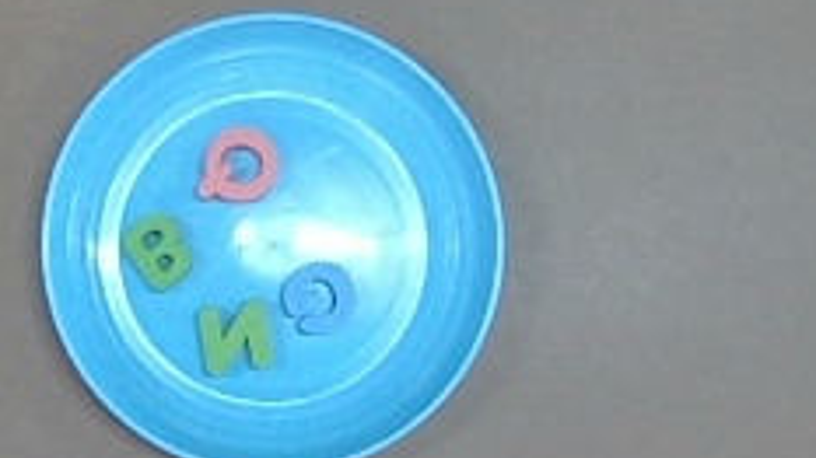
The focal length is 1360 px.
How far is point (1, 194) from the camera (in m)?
0.604
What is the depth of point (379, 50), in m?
0.579
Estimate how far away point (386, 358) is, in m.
0.595
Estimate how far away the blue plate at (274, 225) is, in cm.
58.4
